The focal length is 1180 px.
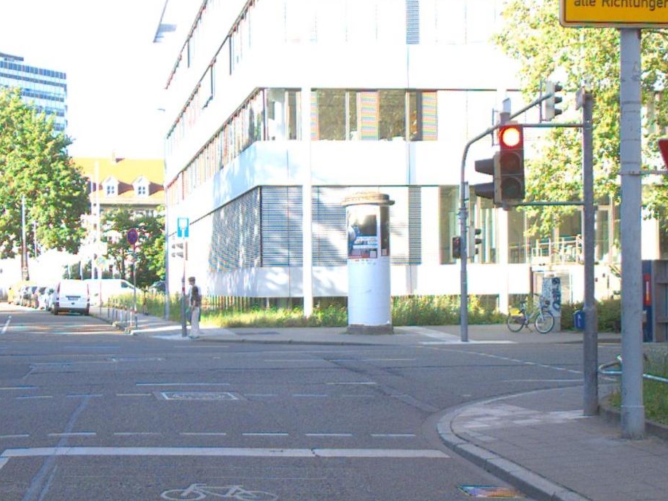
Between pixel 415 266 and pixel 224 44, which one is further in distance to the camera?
pixel 224 44

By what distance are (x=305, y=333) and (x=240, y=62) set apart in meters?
19.9

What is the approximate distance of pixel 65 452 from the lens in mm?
10910

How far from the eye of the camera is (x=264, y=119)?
47.4 metres

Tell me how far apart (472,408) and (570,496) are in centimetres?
636

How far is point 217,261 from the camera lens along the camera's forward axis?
6176cm

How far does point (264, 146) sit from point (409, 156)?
5923mm

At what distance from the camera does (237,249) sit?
53.9 metres

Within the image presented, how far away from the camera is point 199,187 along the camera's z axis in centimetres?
7153

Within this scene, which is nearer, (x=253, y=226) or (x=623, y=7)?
(x=623, y=7)

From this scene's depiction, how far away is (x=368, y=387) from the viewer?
59.7ft

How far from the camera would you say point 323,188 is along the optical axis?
47650mm

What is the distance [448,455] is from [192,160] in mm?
63490

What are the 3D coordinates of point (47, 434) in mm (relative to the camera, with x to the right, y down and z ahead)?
(-3043, 1861, 12262)

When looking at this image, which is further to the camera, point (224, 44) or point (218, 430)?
point (224, 44)

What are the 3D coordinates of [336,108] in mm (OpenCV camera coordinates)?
(77, -6027, 52829)

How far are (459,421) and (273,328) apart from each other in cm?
2542

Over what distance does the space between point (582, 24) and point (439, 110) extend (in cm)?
3757

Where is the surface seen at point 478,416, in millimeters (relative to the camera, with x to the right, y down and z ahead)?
(1756, 1928, 14473)

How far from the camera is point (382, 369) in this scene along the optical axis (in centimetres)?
2153

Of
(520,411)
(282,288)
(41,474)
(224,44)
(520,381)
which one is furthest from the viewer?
(224,44)

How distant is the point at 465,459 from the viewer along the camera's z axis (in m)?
11.2

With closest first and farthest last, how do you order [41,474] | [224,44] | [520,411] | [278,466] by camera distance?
[41,474] < [278,466] < [520,411] < [224,44]
